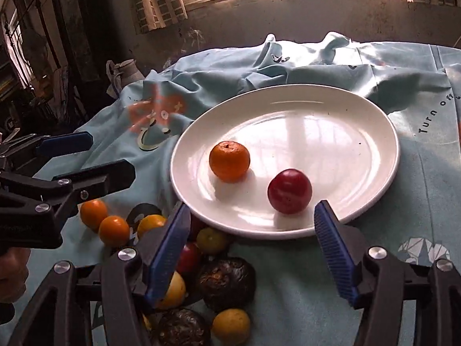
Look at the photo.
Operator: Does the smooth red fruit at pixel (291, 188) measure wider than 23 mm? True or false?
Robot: True.
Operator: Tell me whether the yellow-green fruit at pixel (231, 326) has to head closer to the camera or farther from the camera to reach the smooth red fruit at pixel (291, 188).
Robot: Farther.
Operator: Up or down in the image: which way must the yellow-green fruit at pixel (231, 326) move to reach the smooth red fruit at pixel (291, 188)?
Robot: Up.
